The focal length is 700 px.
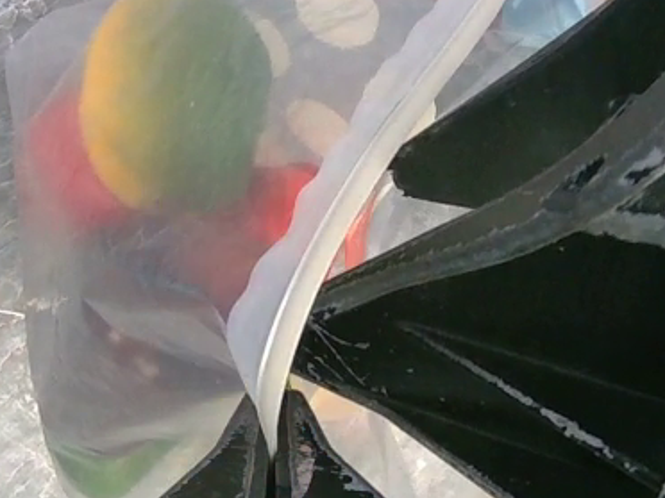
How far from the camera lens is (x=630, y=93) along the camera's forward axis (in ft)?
0.535

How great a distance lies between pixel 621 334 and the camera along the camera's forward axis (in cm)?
10.3

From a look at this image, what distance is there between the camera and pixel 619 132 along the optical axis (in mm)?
88

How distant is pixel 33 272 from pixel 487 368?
0.896 feet

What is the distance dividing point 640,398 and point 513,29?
31.7 centimetres

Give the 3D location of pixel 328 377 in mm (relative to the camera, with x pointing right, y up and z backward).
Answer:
(-1, -26, -137)

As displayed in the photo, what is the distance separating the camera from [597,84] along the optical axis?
0.542 feet

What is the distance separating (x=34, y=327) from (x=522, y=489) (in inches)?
10.87

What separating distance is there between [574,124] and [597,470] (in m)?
0.088

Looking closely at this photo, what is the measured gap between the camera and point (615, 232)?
9.1 cm

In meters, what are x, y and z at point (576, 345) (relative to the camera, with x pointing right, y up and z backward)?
(0.037, -0.015, -0.108)

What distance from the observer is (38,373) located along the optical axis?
331 millimetres

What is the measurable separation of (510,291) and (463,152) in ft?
0.280

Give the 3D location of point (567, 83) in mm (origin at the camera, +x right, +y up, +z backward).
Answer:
(54, 38, -167)

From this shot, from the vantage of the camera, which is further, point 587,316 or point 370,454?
point 370,454

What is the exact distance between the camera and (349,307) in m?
0.125

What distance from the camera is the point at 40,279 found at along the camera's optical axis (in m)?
0.330

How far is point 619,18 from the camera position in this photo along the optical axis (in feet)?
0.513

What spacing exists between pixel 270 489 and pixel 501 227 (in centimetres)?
4.8

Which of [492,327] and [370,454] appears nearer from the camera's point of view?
[492,327]
